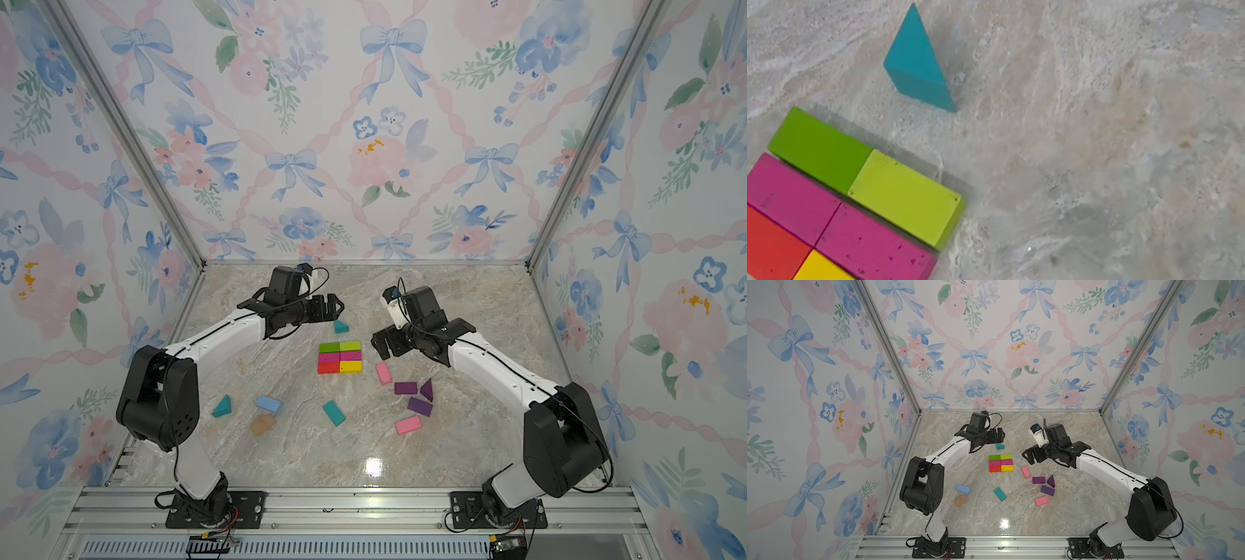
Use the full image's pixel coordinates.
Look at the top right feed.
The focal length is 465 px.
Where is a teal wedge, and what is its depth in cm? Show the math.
Position in the image: (917, 69)
Edges: (888, 76), (935, 57)
Size in the image = √((935 - 888)² + (76 - 57)²) = 51 px
Physical size ≈ 3.0 cm
Depth = focal length · physical size / size in the image = 465 · 3.0 / 51 = 27.4 cm
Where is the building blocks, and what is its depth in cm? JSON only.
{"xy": [835, 231], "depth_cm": 26.1}
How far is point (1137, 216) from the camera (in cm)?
25.8
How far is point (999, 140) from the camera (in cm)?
28.0
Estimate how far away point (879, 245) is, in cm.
25.6
